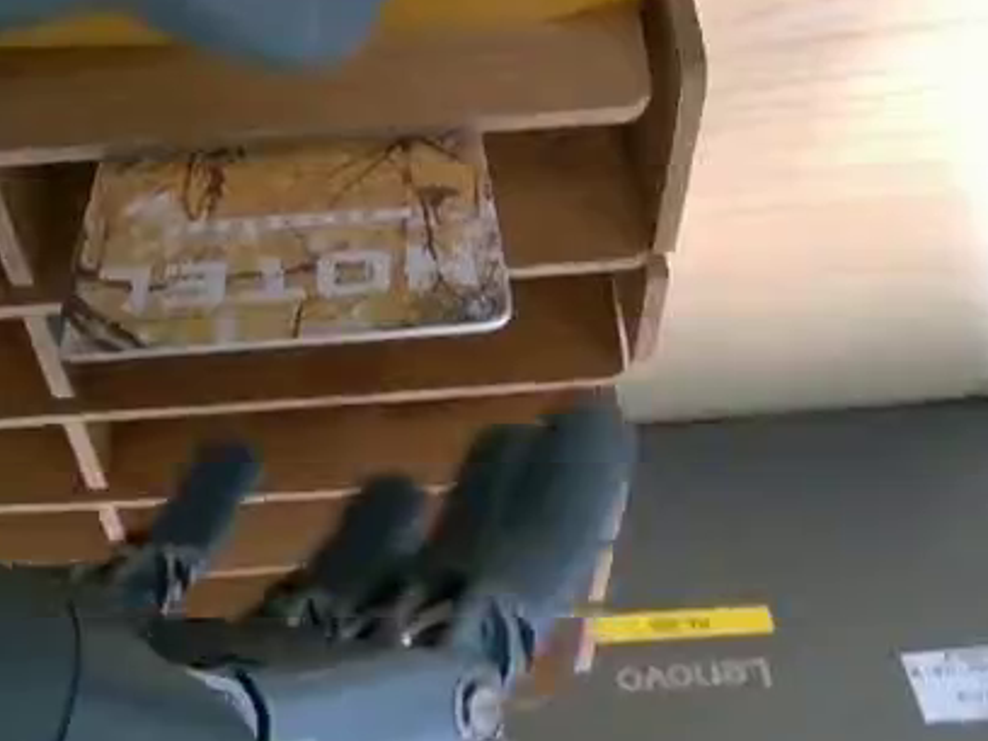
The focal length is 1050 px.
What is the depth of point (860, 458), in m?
0.497
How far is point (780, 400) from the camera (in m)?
0.506
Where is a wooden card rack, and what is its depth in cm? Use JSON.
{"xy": [175, 90], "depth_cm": 15.1}
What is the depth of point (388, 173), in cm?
14.5
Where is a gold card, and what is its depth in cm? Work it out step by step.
Location: (286, 245)
Edge pixels: (77, 260), (497, 226)
Apparent size = sqrt((497 - 77)^2 + (260 - 226)^2) = 421 px
True size: about 5.4 cm
Distance = focal length * true size / apparent size = 1050 * 5.4 / 421 = 13.5 cm
